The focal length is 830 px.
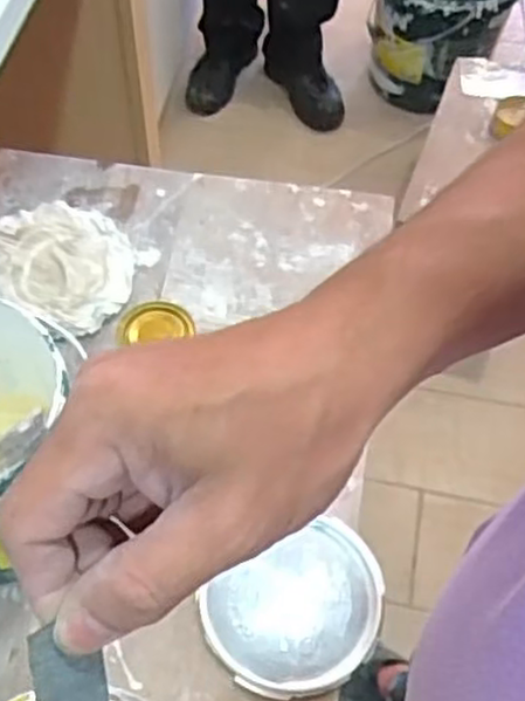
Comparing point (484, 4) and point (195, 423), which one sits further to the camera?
point (484, 4)

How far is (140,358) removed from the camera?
254 millimetres

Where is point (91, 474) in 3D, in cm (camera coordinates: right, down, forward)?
(-5.0, 3.6, 24.1)

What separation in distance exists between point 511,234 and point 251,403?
111 mm

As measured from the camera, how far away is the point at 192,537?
0.793 feet

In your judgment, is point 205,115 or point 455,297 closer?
point 455,297

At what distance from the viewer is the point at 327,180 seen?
2.007 metres

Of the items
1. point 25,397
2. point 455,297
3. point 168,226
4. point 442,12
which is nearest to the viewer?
point 455,297

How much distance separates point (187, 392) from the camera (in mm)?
242

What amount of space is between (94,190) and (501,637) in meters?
0.778

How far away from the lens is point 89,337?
0.846 m

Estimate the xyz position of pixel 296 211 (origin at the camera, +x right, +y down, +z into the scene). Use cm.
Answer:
(3.7, -15.6, 94.5)

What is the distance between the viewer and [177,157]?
6.381 ft

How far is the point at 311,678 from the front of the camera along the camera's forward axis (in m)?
0.679

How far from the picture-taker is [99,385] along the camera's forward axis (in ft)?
0.795

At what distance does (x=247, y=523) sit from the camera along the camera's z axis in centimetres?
24.4

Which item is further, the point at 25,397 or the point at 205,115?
the point at 205,115

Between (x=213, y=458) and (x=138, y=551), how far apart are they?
36 millimetres

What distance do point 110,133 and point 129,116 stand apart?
4.7 cm

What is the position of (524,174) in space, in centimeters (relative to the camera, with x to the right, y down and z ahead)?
(9.2, -6.2, 30.5)

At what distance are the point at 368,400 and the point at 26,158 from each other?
32.16 inches

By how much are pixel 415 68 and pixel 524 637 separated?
1.773 meters

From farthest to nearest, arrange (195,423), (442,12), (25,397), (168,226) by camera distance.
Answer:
(442,12)
(168,226)
(25,397)
(195,423)
